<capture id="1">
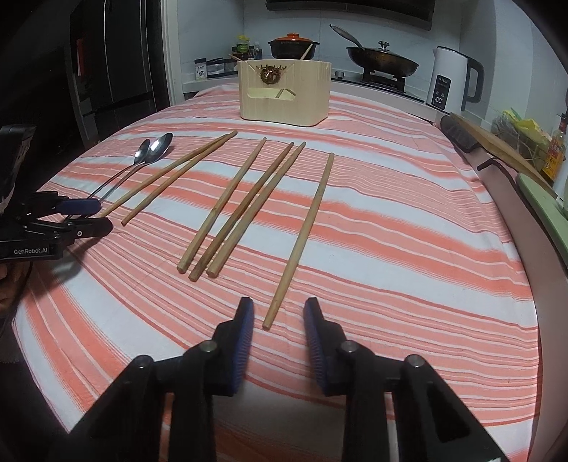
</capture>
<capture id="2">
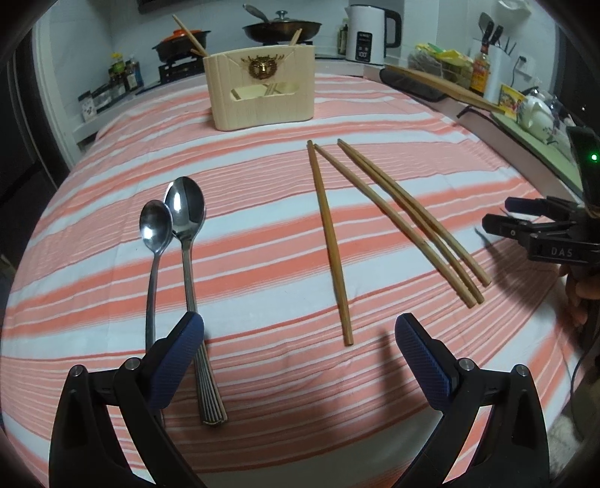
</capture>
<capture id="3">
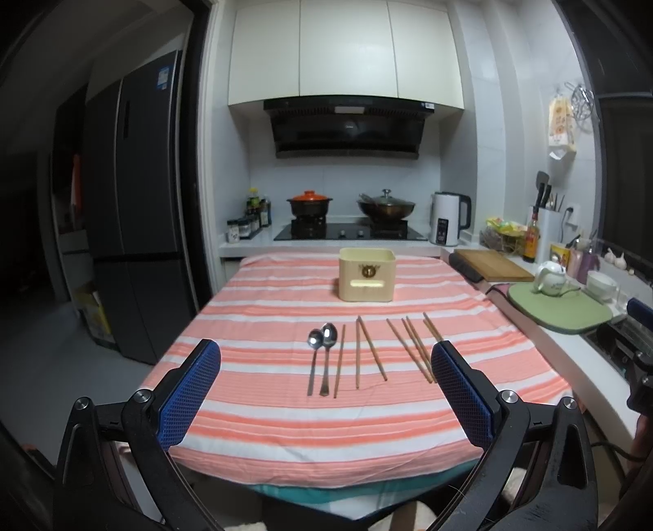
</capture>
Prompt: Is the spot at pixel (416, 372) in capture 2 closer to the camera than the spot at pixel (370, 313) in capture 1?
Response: yep

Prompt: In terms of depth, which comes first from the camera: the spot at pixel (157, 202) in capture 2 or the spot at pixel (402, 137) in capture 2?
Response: the spot at pixel (157, 202) in capture 2

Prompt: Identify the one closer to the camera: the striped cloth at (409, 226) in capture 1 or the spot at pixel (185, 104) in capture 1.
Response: the striped cloth at (409, 226) in capture 1

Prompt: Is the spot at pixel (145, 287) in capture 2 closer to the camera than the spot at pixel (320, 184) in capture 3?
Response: yep

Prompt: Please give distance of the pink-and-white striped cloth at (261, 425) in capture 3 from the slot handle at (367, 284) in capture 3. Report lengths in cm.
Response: 47.2 centimeters

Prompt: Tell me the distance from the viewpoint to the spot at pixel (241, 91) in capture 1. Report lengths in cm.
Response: 36.8 centimeters

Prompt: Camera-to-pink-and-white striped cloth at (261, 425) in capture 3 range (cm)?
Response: 32.3 centimeters

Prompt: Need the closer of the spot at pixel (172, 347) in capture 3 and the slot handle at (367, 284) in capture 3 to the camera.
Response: the spot at pixel (172, 347) in capture 3

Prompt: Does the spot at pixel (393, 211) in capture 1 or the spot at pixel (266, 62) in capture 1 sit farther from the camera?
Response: the spot at pixel (266, 62) in capture 1

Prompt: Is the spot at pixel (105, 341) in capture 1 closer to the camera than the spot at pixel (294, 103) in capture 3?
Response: yep

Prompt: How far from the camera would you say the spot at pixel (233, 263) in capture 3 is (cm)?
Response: 113.1 centimeters

